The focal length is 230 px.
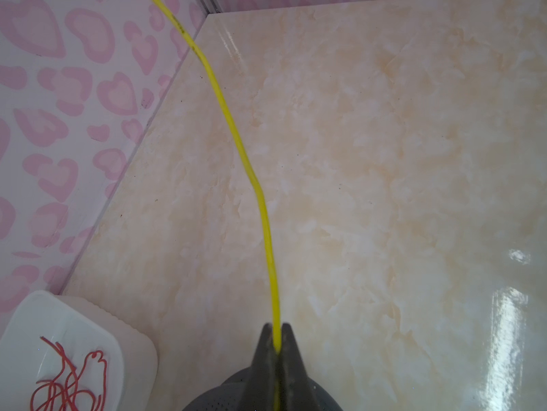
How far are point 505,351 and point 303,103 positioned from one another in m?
0.349

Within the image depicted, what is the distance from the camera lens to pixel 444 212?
249 millimetres

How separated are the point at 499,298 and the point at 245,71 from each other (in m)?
0.462

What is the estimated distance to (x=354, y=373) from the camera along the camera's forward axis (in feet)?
0.763

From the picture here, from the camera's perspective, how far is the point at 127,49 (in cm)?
44.2

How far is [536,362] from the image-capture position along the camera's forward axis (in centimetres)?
19.2

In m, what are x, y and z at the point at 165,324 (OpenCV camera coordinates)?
(-0.151, 0.155, 0.324)

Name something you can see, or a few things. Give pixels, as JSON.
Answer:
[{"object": "thin yellow cable", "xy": [236, 139]}]

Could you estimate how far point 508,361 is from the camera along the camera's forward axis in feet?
0.651

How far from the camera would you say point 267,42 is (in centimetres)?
43.2

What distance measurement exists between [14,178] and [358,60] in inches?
21.78

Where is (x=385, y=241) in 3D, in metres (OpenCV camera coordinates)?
(0.128, 0.039, 0.260)

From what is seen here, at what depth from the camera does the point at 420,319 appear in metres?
0.228

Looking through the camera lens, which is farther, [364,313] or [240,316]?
[240,316]

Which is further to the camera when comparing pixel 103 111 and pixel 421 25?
pixel 103 111

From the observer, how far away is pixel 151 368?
292 millimetres

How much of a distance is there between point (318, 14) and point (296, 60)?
3.83 inches

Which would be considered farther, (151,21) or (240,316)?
(151,21)
